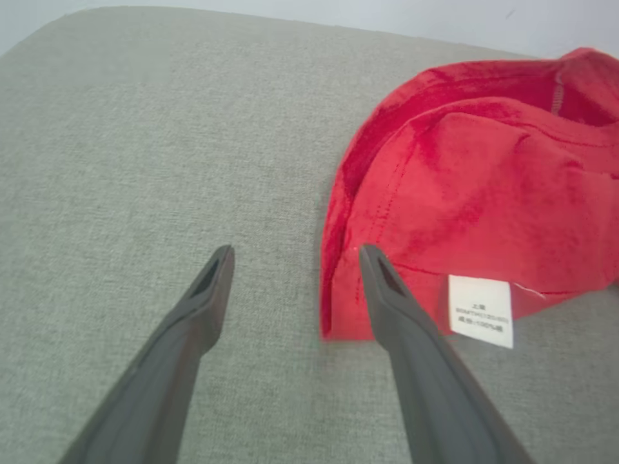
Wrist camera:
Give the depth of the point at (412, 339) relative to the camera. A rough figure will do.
Estimated at 3in.
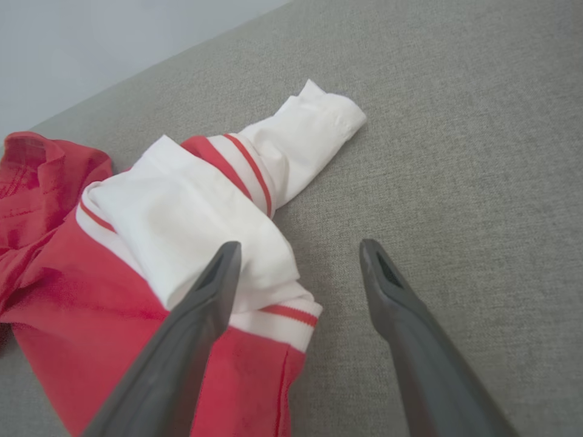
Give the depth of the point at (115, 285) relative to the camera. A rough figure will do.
Estimated at 6in.
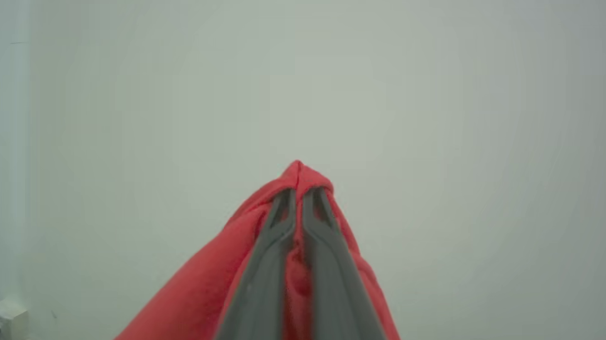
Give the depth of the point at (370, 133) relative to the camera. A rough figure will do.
Estimated at 18in.
